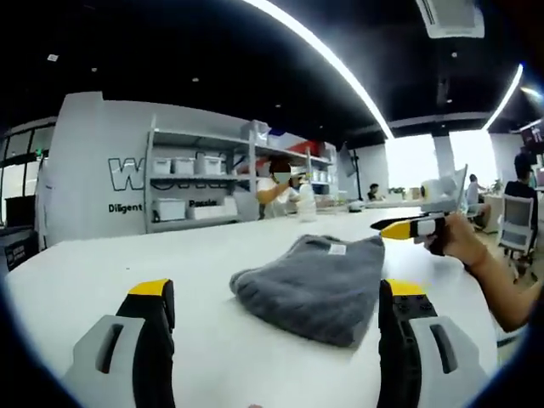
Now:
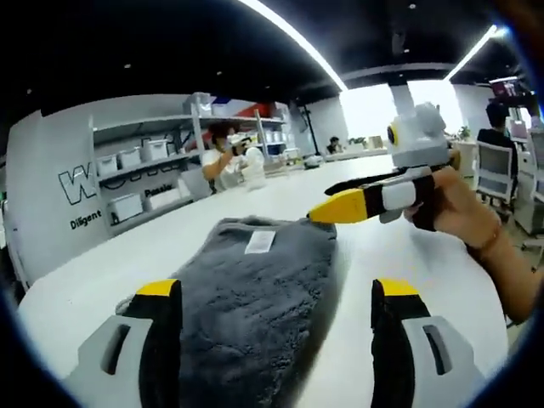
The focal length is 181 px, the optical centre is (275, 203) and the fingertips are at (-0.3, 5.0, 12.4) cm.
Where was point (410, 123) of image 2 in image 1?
[436, 184]
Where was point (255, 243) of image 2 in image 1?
[334, 251]
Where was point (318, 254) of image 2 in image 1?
[376, 262]
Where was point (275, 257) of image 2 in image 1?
[347, 261]
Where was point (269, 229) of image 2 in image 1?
[341, 244]
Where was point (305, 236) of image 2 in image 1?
[368, 250]
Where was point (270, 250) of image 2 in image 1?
[345, 255]
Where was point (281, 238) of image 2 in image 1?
[351, 249]
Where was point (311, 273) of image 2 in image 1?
[370, 274]
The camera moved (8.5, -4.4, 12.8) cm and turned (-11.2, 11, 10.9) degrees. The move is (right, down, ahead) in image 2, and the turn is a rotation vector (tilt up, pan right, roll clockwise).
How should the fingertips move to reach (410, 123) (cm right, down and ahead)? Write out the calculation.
Same point in image 1: (436, 184)
Lens distortion: too large to triangulate
Depth by eye ≈ 14.0 cm
Right of the camera ≈ 14.6 cm
Down from the camera ≈ -8.6 cm
Offset = (right, down, depth) - fingertips = (14.6, -8.6, 14.0) - (-0.3, 5.0, 12.4) = (14.9, -13.6, 1.6) cm
Between the fingers? no
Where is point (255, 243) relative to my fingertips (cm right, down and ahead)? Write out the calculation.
Same point in image 1: (334, 251)
Lens distortion: too large to triangulate
Depth by eye ≈ 21.0 cm
Right of the camera ≈ -2.3 cm
Down from the camera ≈ 4.8 cm
Offset = (right, down, depth) - fingertips = (-2.3, 4.8, 21.0) - (-0.3, 5.0, 12.4) = (-2.0, -0.2, 8.6) cm
Between the fingers? no
